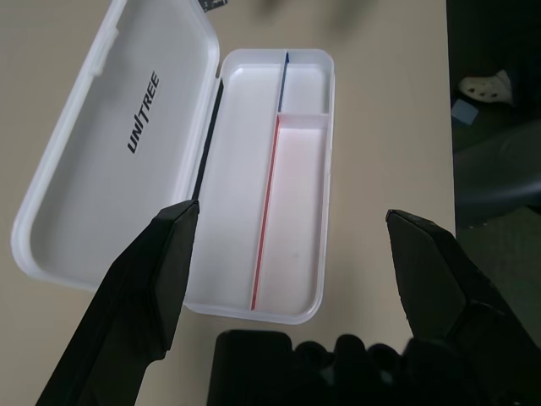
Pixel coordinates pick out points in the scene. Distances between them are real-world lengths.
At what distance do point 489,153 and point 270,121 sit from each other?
28.5 cm

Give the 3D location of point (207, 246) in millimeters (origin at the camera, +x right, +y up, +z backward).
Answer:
(-39, -26, -210)

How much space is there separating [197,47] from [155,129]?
0.265 feet

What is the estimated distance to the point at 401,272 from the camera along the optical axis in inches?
4.32

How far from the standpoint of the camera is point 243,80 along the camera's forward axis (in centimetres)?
26.2

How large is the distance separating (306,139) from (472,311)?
0.177 metres

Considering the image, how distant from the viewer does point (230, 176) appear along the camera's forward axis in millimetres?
229

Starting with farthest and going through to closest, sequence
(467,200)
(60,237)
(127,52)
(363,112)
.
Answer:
(467,200) > (363,112) > (127,52) > (60,237)

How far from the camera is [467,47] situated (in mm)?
1142

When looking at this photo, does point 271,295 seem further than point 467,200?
No

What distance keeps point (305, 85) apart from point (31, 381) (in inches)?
10.32

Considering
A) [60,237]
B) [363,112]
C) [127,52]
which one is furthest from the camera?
[363,112]

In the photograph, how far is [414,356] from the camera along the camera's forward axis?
6.3 centimetres

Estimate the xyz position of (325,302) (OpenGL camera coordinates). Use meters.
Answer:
(0.032, -0.056, -0.192)

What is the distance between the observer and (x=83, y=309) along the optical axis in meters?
0.206

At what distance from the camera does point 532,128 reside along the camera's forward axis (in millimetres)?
352

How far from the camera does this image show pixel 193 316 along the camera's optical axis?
0.196 metres

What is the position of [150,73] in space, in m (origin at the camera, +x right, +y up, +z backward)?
(-0.071, 0.078, -0.196)

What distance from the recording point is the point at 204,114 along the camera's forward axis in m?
0.240

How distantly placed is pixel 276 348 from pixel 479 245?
95.5 cm

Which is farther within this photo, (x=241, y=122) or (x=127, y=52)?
(x=241, y=122)

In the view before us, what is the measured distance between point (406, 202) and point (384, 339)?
0.084 m

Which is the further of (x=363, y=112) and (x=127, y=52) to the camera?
(x=363, y=112)
